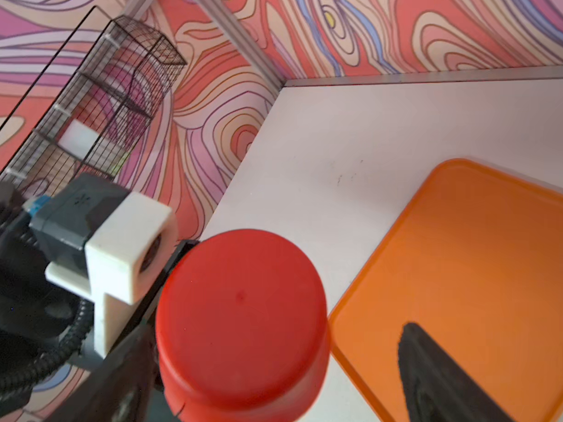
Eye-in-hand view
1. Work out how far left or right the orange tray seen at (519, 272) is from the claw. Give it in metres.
0.266 m to the right
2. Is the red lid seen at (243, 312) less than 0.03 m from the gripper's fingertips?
yes
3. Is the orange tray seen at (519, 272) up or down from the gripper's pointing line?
down
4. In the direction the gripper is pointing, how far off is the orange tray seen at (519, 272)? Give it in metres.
~0.198 m
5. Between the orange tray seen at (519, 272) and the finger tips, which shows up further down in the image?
the finger tips
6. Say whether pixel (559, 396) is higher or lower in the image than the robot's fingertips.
lower
